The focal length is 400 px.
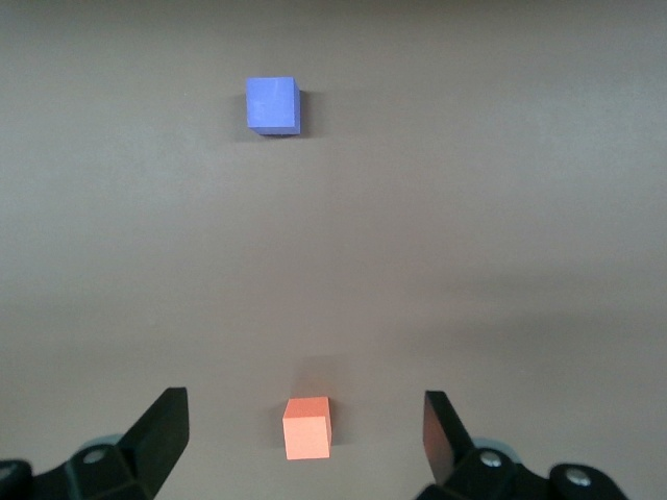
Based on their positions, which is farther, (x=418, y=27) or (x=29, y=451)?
(x=29, y=451)

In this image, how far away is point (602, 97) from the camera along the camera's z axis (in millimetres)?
545

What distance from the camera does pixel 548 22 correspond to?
53.4 centimetres

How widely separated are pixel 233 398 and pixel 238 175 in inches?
13.33

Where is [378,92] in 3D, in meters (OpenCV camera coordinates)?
(0.059, -0.219, 0.552)

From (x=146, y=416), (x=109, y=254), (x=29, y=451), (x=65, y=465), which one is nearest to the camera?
(x=65, y=465)

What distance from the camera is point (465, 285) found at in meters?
0.59

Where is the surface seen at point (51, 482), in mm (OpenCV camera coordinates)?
(-74, 60, 105)

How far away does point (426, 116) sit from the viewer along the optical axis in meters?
0.56

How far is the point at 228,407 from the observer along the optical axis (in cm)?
62.2

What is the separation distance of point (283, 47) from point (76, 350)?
1.793 feet

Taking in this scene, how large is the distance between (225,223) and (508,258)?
41.0 cm

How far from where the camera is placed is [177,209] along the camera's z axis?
582 mm

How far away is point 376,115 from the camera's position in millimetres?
557

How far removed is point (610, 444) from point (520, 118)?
512 millimetres

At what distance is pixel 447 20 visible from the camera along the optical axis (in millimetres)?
538

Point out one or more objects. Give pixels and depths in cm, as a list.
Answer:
- purple block [274, 105]: 50.1 cm
- orange block [306, 426]: 56.4 cm

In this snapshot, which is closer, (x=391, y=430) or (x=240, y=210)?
(x=240, y=210)
